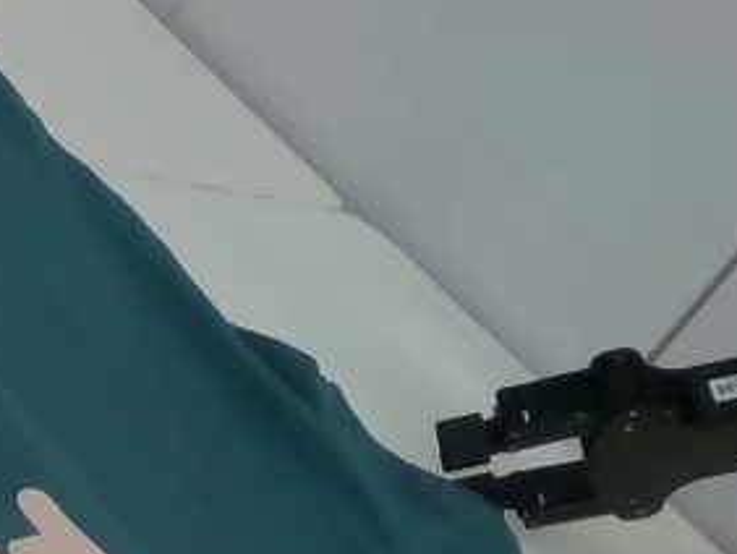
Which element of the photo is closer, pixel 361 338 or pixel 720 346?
pixel 361 338

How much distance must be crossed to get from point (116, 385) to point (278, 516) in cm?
7.0

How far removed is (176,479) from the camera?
0.504m

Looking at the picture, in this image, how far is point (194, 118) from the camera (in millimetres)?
871

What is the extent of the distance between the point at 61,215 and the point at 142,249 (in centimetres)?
3.5

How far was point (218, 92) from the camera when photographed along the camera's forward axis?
3.141 ft

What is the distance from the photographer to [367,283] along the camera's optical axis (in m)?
0.835

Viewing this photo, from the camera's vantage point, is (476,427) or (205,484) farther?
(476,427)

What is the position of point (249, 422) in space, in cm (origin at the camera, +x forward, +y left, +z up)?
(57.5, 4.3, -5.3)

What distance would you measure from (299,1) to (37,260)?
437mm

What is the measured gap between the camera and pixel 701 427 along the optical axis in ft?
1.963

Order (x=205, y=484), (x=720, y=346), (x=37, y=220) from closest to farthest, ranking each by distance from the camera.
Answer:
(x=205, y=484) < (x=37, y=220) < (x=720, y=346)

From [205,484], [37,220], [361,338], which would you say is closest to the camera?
[205,484]

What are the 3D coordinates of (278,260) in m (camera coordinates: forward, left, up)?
(0.765, 0.043, 0.008)

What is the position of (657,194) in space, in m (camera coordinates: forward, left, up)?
(0.876, -0.157, 0.045)

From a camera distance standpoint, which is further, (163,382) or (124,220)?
(124,220)

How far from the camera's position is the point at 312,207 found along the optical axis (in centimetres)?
88.6

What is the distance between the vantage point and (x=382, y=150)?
3.099 feet

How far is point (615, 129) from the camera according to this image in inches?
34.81

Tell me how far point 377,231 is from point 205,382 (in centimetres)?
37.5

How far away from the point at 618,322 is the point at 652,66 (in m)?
0.141

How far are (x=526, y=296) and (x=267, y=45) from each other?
22.7cm

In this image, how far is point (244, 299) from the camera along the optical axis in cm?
68.8
